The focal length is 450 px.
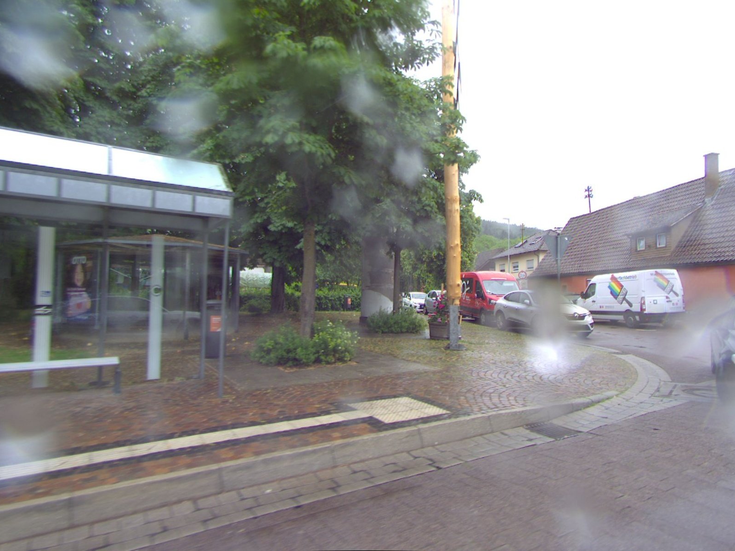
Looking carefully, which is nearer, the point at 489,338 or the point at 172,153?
the point at 172,153

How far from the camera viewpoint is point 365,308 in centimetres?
1755

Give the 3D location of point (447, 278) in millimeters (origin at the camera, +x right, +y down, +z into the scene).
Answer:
(1931, 63, 10942)

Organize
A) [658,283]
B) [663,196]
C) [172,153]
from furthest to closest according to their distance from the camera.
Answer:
[663,196]
[658,283]
[172,153]

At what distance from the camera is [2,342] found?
1003 cm

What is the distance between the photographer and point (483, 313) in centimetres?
2003

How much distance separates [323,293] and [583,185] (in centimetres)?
2468

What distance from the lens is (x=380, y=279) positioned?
17.6 meters

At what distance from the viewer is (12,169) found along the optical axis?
15.2 ft

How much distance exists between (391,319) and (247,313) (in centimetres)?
716

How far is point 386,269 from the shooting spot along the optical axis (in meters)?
17.7

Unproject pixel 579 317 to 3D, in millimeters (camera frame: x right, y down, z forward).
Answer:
(6810, 1291, 14547)

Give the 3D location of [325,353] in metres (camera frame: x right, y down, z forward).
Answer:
(-0.78, 1.39, 8.41)

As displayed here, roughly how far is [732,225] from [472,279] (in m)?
12.7

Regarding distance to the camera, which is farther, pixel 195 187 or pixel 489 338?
pixel 489 338

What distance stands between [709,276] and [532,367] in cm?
1872

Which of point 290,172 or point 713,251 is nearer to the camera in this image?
point 290,172

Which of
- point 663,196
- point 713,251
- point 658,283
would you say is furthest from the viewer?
point 663,196

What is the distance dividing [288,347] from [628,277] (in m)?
17.8

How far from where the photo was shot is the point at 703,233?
22653mm

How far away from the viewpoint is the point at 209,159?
636 centimetres

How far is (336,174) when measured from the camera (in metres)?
6.87

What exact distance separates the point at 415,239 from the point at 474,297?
250 inches
